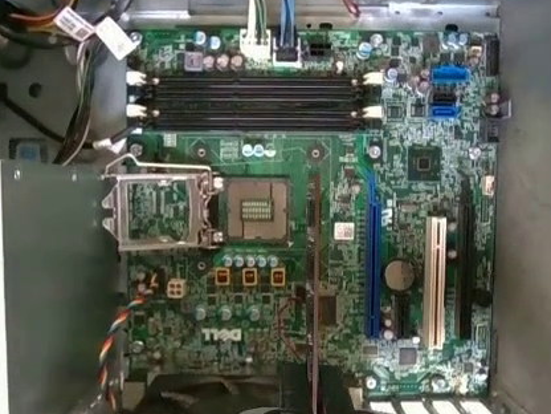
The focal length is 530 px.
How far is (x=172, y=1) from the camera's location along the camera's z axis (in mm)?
346

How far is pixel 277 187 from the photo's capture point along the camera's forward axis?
1.129 ft

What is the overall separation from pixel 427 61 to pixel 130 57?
19.2cm

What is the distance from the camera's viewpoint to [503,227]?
33.8 cm

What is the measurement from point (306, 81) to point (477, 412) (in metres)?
0.239

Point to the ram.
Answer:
[314, 293]

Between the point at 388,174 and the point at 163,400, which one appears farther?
the point at 388,174

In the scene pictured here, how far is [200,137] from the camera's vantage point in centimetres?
34.5

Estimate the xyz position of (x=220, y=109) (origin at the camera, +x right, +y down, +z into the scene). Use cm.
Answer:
(-3.5, -6.3, 33.9)

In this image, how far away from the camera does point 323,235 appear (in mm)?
348

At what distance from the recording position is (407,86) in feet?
1.124

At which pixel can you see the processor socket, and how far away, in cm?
(256,210), 34.7 cm

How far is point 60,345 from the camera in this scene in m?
0.258

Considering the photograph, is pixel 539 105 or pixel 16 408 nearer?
pixel 16 408

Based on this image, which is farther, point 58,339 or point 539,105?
point 539,105

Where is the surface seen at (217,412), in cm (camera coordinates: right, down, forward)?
(-2.8, 10.1, 25.4)

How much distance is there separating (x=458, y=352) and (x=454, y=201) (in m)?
0.102

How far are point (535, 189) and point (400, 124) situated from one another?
9.2 cm

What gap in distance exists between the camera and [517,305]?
0.320m
